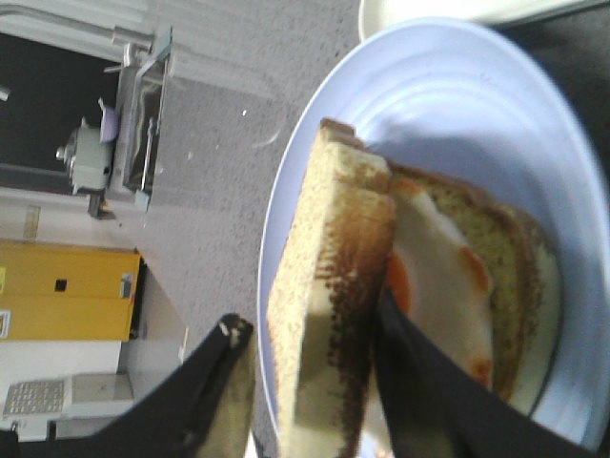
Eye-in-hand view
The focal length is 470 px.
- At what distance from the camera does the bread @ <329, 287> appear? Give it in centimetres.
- 10.5 cm
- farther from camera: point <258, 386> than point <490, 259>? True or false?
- True
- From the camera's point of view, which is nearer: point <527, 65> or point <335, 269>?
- Point <335, 269>
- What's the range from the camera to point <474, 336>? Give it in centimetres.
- 14.5 cm
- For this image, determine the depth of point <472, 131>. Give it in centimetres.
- 19.6 cm
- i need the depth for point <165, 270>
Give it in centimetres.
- 69.0 cm
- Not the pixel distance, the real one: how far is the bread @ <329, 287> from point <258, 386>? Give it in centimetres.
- 26.7 cm
